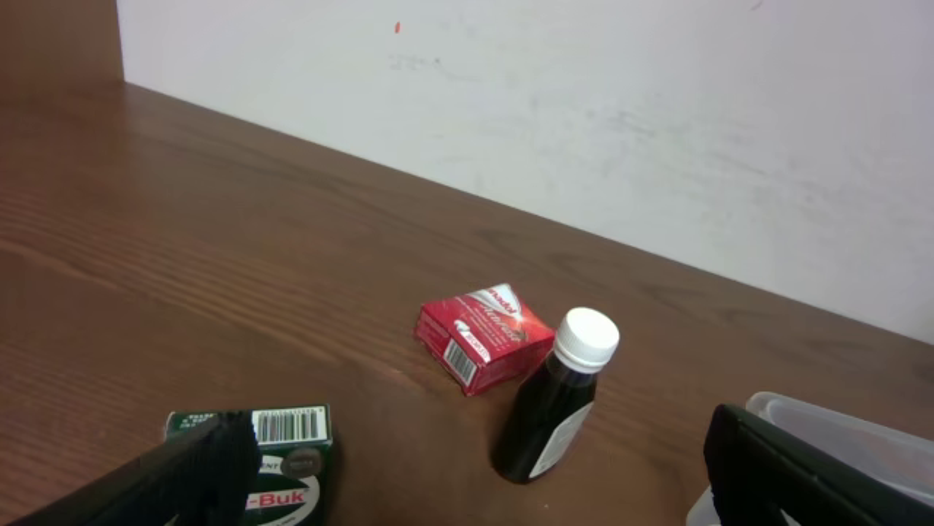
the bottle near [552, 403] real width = 38 mm.
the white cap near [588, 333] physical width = 30 mm.
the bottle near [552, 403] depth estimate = 256 mm.
